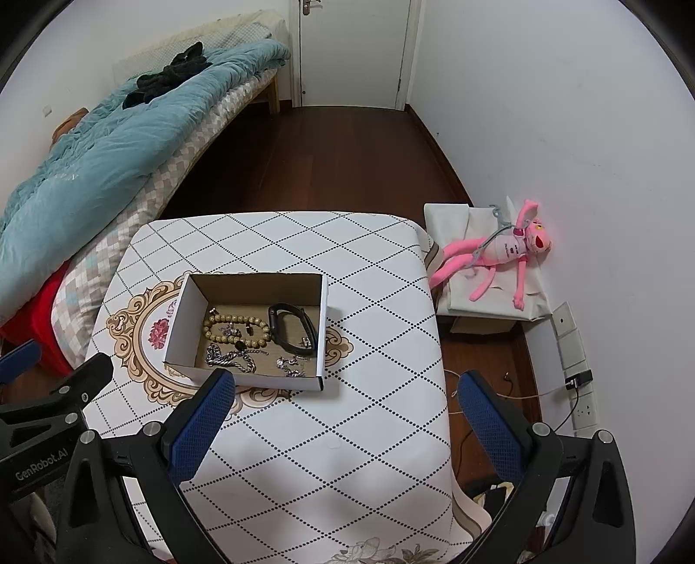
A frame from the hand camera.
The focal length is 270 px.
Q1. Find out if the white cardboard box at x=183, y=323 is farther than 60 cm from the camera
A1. No.

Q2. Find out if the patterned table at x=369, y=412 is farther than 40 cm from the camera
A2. No.

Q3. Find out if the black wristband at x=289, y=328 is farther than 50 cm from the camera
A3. No.

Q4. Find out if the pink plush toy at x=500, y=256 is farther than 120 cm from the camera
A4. No.

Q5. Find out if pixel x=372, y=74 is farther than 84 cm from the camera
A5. Yes.

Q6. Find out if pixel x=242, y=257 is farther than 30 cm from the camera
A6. Yes.

